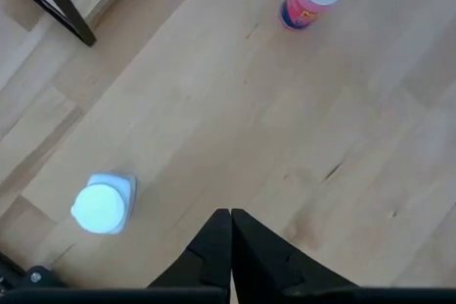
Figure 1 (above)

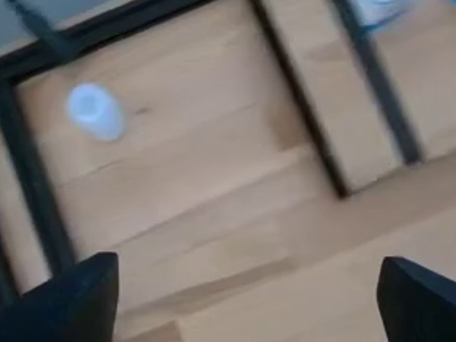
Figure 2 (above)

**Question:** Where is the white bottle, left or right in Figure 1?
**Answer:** left

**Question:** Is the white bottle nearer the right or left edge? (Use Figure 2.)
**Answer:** left

